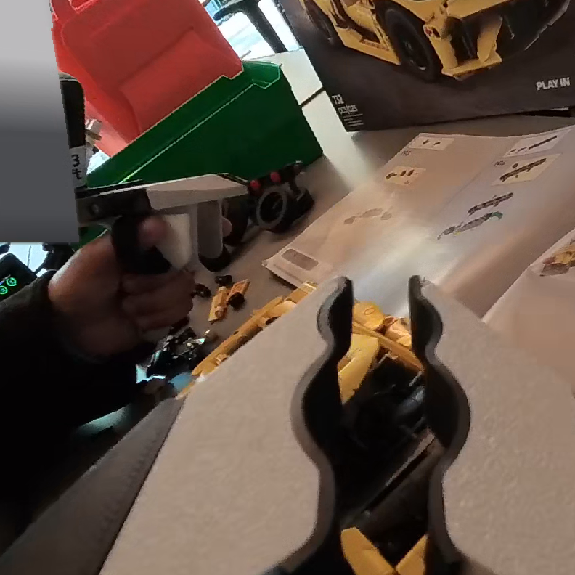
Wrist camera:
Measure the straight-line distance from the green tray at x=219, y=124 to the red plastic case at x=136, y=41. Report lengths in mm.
608
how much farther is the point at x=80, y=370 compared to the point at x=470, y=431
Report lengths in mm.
385
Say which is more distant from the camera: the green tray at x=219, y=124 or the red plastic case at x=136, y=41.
red plastic case
